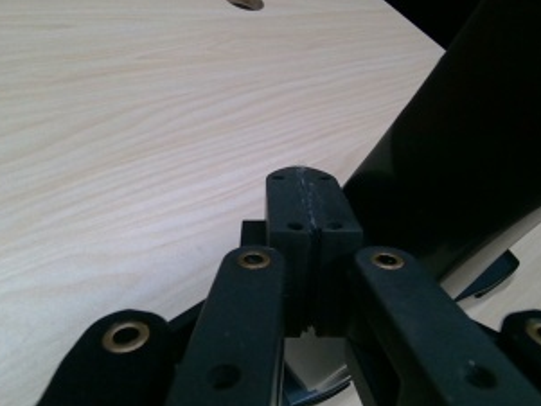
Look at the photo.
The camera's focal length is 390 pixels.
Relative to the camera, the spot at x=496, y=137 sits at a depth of 80 millimetres.
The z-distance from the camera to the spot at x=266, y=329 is 59 millimetres.
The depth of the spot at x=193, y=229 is 252 millimetres.
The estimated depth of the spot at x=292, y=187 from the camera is 109 millimetres.
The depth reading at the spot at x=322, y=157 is 330 millimetres.
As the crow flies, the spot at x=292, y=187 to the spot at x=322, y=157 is 227 millimetres.
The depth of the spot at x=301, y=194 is 103 millimetres.
